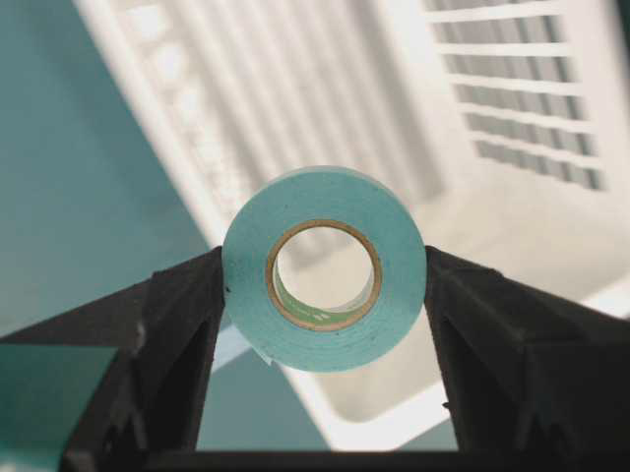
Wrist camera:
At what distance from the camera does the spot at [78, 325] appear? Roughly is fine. 10 cm
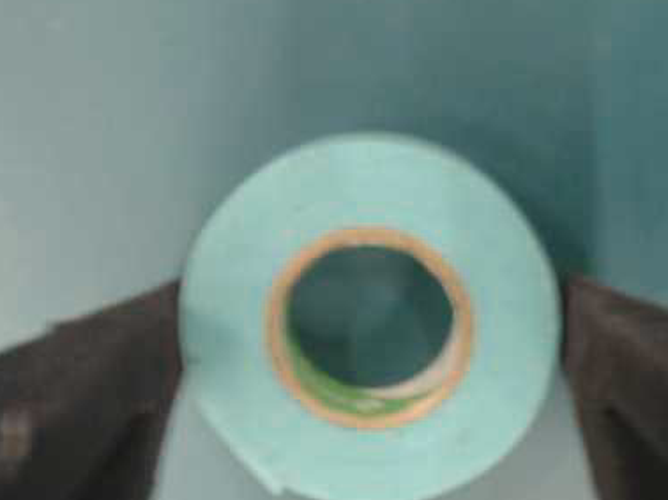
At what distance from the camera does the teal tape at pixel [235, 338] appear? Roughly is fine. 16 cm
